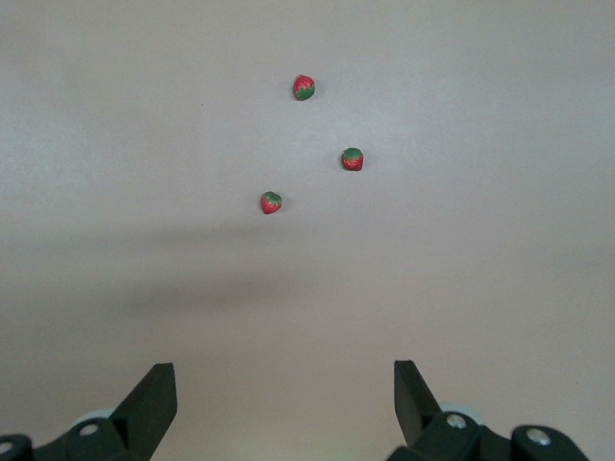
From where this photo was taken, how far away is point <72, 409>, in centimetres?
63.9cm.
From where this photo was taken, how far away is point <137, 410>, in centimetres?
11.8cm.
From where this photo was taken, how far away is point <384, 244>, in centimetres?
61.2cm.
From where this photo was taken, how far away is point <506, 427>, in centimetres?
67.9cm.
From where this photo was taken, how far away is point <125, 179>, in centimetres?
57.8cm.
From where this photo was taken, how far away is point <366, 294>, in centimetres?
62.4cm.
